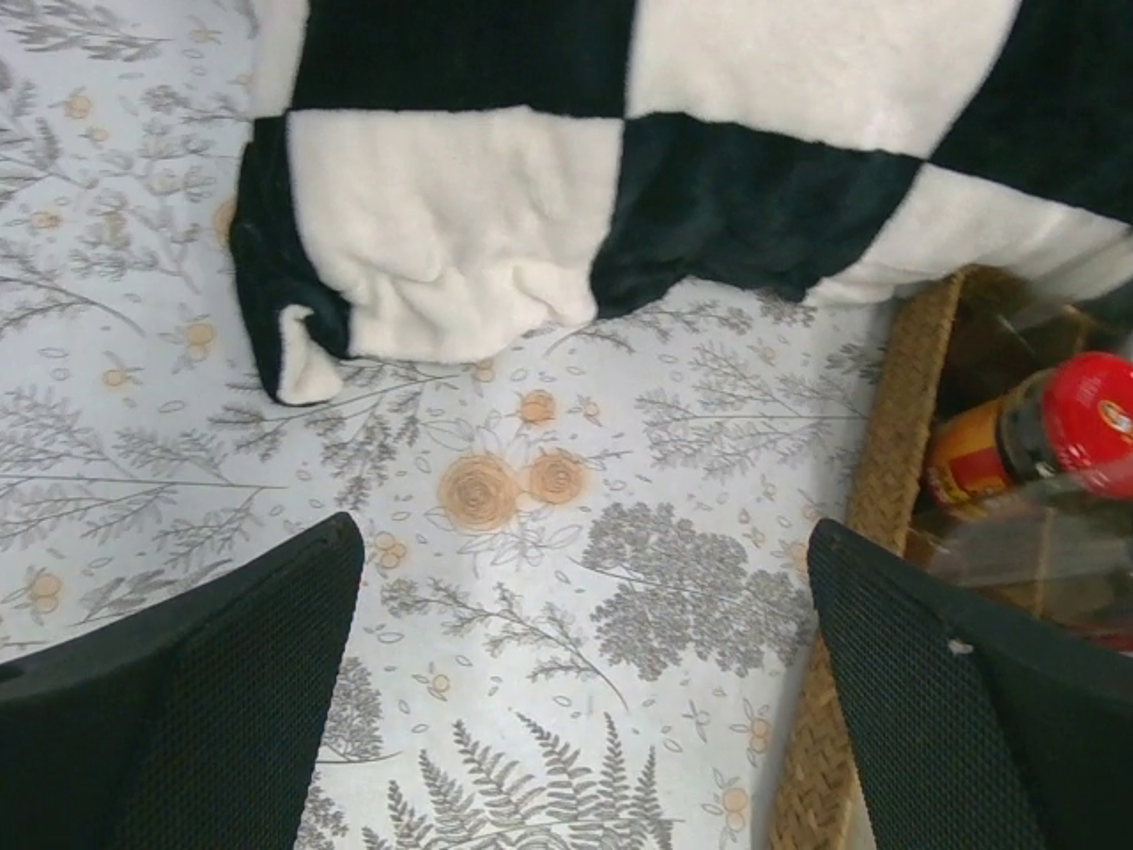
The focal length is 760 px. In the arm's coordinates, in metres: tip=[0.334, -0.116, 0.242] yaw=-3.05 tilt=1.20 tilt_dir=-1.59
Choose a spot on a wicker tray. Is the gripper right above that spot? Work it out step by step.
Wicker tray: pixel (811, 804)
Where the gripper would land: (464, 619)
Offset right in the image ≈ 0.158 m
Offset up in the image ≈ -0.082 m
Image right, in the arm's axes = (cos(yaw), sin(yaw)) = (cos(-3.05), sin(-3.05)) = (-0.996, -0.091)
Image up, in the arm's axes = (-sin(yaw), cos(yaw)) = (0.091, -0.996)
Move = offset right × image right + offset up × image up = 0.158 × (-0.996, -0.091) + (-0.082) × (0.091, -0.996) = (-0.165, 0.067) m
Goal = tip + move = (0.334, -0.116) + (-0.165, 0.067) = (0.169, -0.049) m
Length of the move = √((-0.165)² + 0.067²) = 0.178 m
Lined up (within 0.02 m)? 0.178 ≥ 0.02, so no
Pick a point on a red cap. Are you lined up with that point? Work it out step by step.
Red cap: pixel (1109, 420)
Where the gripper would land: (464, 619)
Offset right in the image ≈ 0.254 m
Offset up in the image ≈ 0.077 m
Image right, in the arm's axes = (cos(yaw), sin(yaw)) = (cos(-3.05), sin(-3.05)) = (-0.996, -0.091)
Image up, in the arm's axes = (-sin(yaw), cos(yaw)) = (0.091, -0.996)
Move = offset right × image right + offset up × image up = 0.254 × (-0.996, -0.091) + 0.077 × (0.091, -0.996) = (-0.246, -0.100) m
Goal = tip + move = (0.334, -0.116) + (-0.246, -0.100) = (0.088, -0.216) m
Length of the move = √((-0.246)² + (-0.100)²) = 0.266 m
Lined up (within 0.02 m)? 0.266 ≥ 0.02, so no
